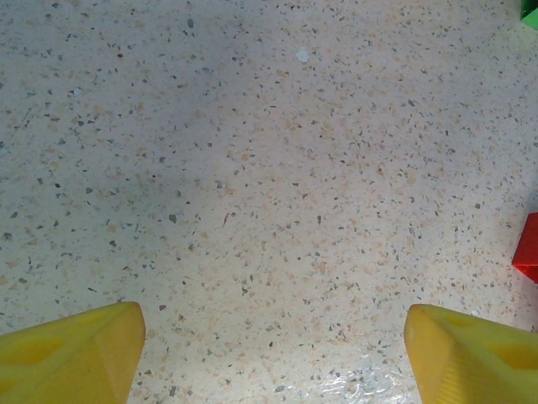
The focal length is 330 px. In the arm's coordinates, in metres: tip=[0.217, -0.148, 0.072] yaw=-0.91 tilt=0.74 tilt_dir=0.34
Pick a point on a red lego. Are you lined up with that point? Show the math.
Red lego: pixel (529, 247)
Going straight down, the gripper lands at: (236, 304)
Error right in the image ≈ 0.172 m
Error up in the image ≈ 0.029 m
Image right, in the arm's axes = (cos(yaw), sin(yaw)) = (cos(-0.91), sin(-0.91)) = (0.614, -0.790)
Image up, in the arm's axes = (-sin(yaw), cos(yaw)) = (0.790, 0.614)
Move = error right * image right + error up * image up = 0.172 * (0.614, -0.790) + 0.029 * (0.790, 0.614) = (0.129, -0.118) m
New position = tip + move = (0.217, -0.148) + (0.129, -0.118) = (0.346, -0.266) m
Distance to move = sqrt(0.129^2 + (-0.118)^2) = 0.175 m
Lined up (within 0.02 m)? 0.175 >= 0.02, so no
